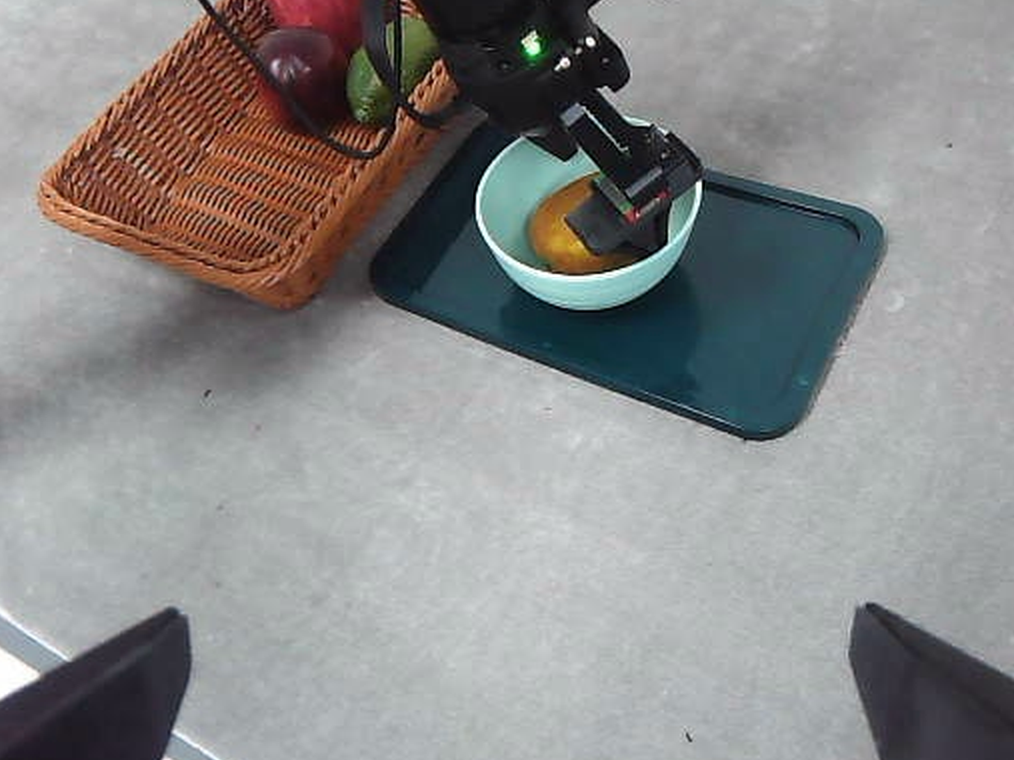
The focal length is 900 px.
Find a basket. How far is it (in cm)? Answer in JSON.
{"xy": [207, 183], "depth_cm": 58.9}
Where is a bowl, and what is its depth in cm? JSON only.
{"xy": [515, 243], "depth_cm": 49.3}
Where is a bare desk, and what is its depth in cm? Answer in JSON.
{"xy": [507, 543], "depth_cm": 43.9}
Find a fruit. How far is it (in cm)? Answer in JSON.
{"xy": [563, 239], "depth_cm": 48.0}
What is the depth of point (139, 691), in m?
0.108
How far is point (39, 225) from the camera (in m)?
0.604
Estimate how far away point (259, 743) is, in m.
0.404
